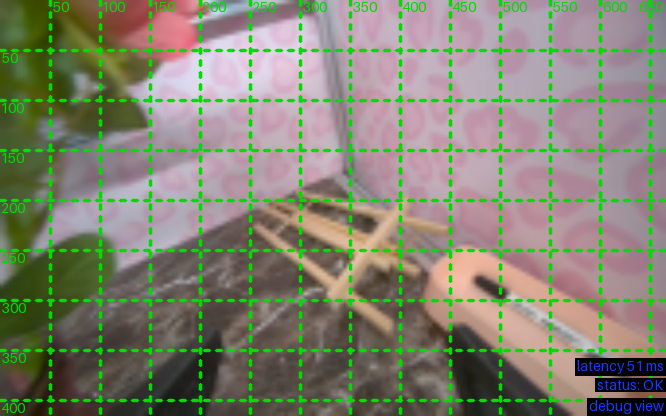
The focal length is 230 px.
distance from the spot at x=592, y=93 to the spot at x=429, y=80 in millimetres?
Measured in 3D, the distance from the spot at x=592, y=93 to the spot at x=429, y=80 is 181mm.

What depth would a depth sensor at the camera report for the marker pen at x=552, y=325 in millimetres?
The z-distance from the camera to the marker pen at x=552, y=325 is 261mm.

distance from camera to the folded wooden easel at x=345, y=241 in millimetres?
Seen from the camera, the folded wooden easel at x=345, y=241 lies at a depth of 402mm.

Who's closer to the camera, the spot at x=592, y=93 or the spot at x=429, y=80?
Comparing how far the spot at x=592, y=93 and the spot at x=429, y=80 are from the camera, the nearer is the spot at x=592, y=93.

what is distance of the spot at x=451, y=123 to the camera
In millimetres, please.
The z-distance from the camera to the spot at x=451, y=123 is 329mm.

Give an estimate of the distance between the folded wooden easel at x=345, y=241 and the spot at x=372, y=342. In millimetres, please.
From the folded wooden easel at x=345, y=241 to the spot at x=372, y=342 it is 157mm.

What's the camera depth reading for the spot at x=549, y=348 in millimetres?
The spot at x=549, y=348 has a depth from the camera of 253mm.

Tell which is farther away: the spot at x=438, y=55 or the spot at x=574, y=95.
Between the spot at x=438, y=55 and the spot at x=574, y=95, the object deeper in the scene is the spot at x=438, y=55.

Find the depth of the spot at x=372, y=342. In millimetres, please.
The spot at x=372, y=342 lies at roughly 285mm from the camera.

